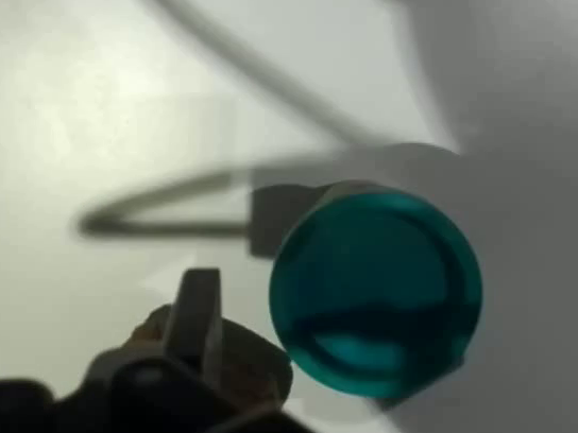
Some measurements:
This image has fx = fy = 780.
the surface at (327, 75) depth (from camera) ... 22.8 centimeters
viewer distance to the surface at (139, 329) ... 23.8 centimeters
the surface at (524, 176) distance from viewpoint ... 23.4 centimeters
nearer the camera, the surface at (298, 307) or the surface at (440, 23) ... The surface at (298, 307)
the surface at (461, 332) depth estimate ... 18.6 centimeters
the surface at (139, 329) → the surface at (327, 75) length ... 9.5 centimeters
